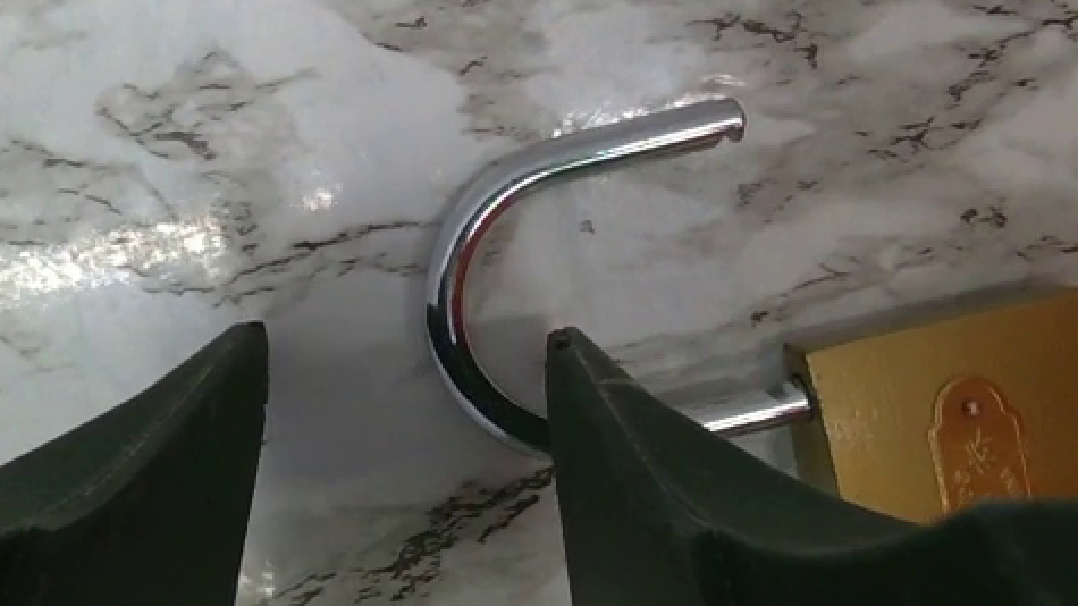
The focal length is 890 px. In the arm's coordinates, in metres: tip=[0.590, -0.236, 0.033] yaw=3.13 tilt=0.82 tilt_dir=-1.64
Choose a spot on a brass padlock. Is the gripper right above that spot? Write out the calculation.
Brass padlock: pixel (929, 416)
Spot straight below the gripper: (405, 339)
Gap right in the image ~ 0.085 m
Gap up in the image ~ -0.011 m
Image right, in the arm's axes = (cos(yaw), sin(yaw)) = (cos(3.13), sin(3.13)) = (-1.000, 0.012)
Image up, in the arm's axes = (-sin(yaw), cos(yaw)) = (-0.012, -1.000)
Move = gap right * image right + gap up * image up = 0.085 * (-1.000, 0.012) + (-0.011) * (-0.012, -1.000) = (-0.085, 0.012) m
Target = tip + move = (0.590, -0.236) + (-0.085, 0.012) = (0.505, -0.224) m
Length of the move = sqrt((-0.085)**2 + 0.012**2) = 0.086 m
Lined up (within 0.02 m)? 0.086 >= 0.02, so no
